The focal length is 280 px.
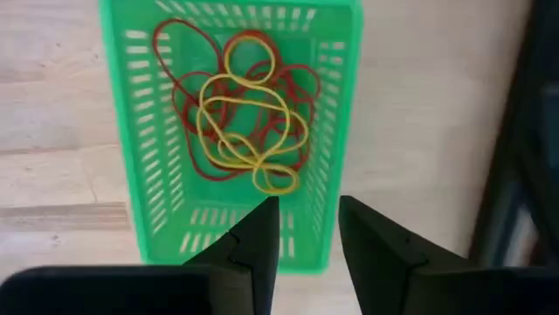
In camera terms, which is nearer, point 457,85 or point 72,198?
point 457,85

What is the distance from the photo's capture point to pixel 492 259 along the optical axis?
0.230 metres

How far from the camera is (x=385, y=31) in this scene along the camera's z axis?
7.07 inches

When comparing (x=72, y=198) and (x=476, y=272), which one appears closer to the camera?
(x=476, y=272)

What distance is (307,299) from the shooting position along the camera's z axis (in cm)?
27.3

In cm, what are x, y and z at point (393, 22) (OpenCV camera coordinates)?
(6.9, -8.6, 17.8)

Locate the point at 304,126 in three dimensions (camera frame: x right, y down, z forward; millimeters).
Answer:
(14, -22, 188)

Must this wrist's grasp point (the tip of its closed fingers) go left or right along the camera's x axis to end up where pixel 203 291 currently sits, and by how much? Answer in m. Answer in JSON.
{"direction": "left", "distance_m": 0.021}

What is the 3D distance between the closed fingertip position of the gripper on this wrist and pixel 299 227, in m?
0.100

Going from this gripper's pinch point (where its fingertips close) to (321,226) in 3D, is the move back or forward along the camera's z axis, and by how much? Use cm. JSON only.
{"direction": "forward", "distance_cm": 7.1}

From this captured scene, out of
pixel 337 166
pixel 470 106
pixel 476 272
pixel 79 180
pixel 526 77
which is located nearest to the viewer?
pixel 476 272

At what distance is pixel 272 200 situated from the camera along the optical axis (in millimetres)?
100

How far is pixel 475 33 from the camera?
180 millimetres

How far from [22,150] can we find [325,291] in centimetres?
27.7

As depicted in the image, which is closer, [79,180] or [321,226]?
[321,226]

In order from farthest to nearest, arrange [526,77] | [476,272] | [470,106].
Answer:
[470,106]
[526,77]
[476,272]

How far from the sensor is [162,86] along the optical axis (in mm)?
167

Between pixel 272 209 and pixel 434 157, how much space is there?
0.171 m

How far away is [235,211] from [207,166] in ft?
0.132

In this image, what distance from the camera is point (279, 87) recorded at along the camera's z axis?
0.185 meters

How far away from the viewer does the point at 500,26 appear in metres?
0.178

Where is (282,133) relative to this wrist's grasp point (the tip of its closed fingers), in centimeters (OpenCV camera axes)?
(-1.1, -3.6, 8.6)

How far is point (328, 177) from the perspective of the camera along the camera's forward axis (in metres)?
0.165

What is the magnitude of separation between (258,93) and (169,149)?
2.68 inches

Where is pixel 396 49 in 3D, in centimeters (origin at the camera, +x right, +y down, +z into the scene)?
(7.4, -7.1, 18.4)

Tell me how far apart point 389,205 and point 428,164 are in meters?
0.044

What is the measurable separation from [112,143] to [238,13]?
0.133 metres
